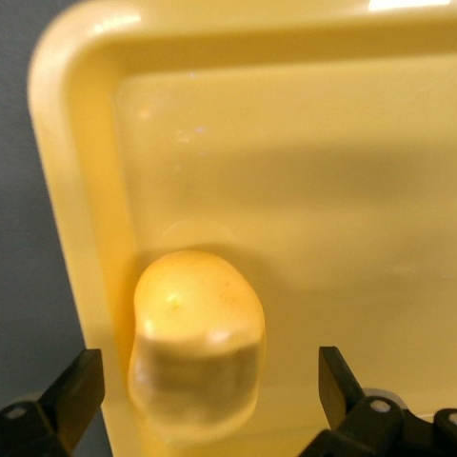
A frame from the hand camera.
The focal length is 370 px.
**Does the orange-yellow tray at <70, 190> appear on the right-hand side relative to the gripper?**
No.

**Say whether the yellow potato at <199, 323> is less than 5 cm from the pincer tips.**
Yes.

